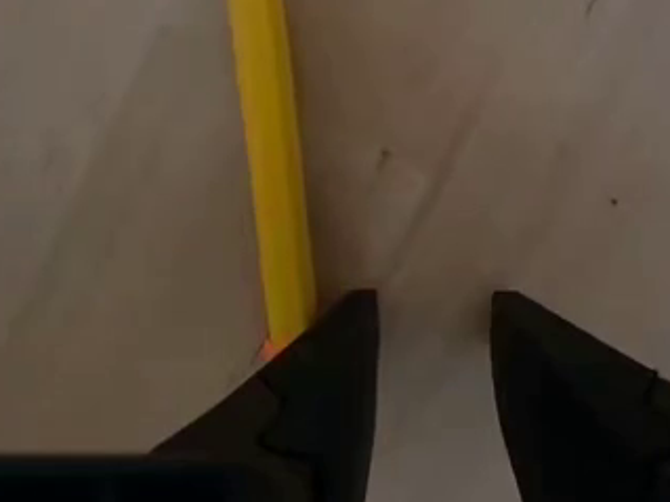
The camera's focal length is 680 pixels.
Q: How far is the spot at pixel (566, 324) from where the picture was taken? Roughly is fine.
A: 9 centimeters
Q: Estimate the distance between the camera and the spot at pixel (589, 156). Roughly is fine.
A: 9 centimeters
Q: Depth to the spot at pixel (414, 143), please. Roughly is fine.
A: 9 centimeters
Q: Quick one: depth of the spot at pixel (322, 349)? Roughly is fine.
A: 8 centimeters
